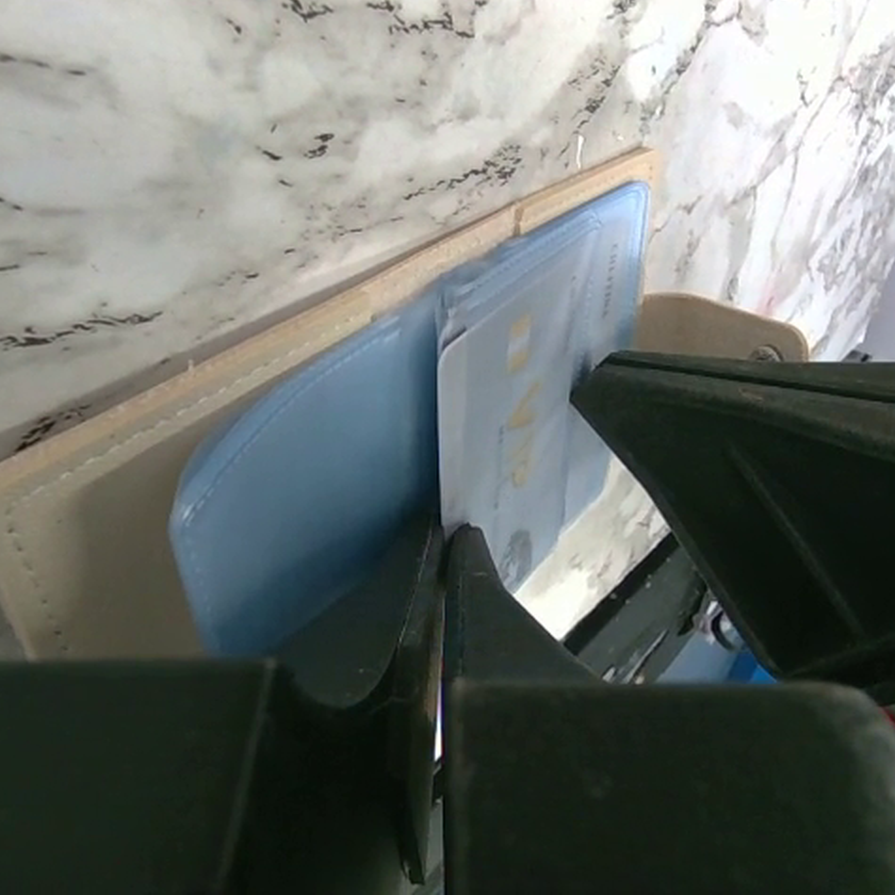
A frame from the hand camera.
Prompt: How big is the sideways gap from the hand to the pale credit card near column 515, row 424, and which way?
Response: right: 1.5 cm

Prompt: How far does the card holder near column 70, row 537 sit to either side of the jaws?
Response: left: 4.1 cm

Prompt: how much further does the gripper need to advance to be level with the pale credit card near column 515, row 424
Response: 2.3 cm

